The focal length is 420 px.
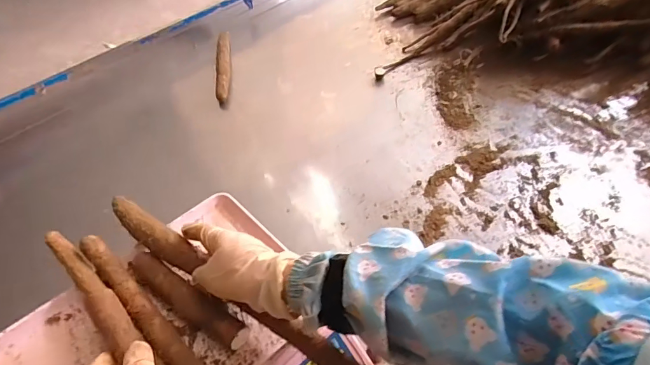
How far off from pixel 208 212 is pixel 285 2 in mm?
984

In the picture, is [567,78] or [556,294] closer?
[556,294]

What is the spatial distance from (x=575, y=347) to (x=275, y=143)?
2.248ft

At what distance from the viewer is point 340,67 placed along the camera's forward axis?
3.310ft

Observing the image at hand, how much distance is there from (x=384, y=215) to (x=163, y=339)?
399 mm

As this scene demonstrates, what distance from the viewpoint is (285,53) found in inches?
41.69

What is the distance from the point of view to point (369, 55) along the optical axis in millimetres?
1054

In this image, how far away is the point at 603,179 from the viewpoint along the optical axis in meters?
0.747

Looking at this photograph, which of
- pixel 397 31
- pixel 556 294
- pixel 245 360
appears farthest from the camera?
pixel 397 31

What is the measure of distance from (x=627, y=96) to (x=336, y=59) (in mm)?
653

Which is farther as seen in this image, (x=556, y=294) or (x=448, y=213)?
(x=448, y=213)

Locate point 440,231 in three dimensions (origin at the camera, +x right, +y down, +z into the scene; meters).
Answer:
(0.185, 0.079, 0.668)

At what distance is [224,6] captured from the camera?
1.165 m

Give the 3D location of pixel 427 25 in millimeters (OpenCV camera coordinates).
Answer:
(280, -431, 1143)

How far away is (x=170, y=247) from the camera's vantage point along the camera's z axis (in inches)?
19.09

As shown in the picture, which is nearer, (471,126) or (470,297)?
(470,297)

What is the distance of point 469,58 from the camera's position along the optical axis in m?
0.967

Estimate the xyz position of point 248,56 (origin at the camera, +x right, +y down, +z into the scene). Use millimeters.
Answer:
(-204, -337, 1114)

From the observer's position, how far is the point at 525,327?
0.858 feet

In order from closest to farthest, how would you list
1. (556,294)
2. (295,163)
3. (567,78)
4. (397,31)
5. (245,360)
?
(556,294) → (245,360) → (295,163) → (567,78) → (397,31)

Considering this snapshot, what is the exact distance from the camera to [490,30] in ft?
3.165

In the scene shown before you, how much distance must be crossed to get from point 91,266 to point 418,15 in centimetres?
101.9

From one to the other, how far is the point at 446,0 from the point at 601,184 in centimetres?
66.3
